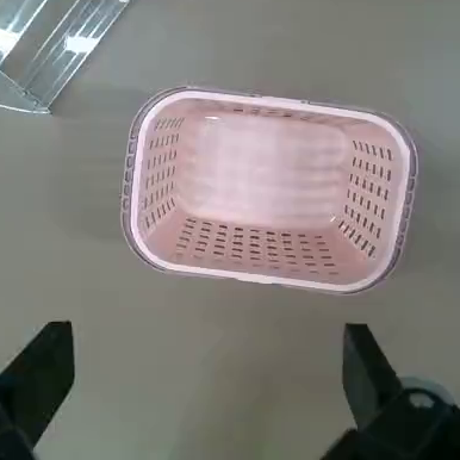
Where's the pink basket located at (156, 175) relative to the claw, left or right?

left

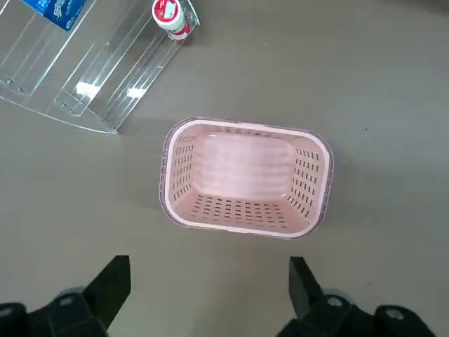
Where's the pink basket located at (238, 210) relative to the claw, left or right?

right

